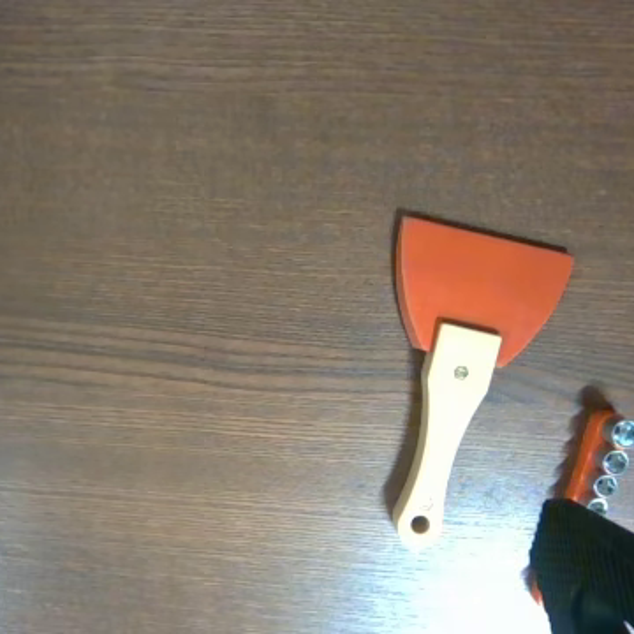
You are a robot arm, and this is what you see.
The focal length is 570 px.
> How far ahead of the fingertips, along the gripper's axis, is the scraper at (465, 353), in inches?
~8.0 in
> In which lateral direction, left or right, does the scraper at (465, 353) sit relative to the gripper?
right
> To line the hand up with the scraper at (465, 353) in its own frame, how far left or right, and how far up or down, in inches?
right: 4.5 in, then down: 3.0 in
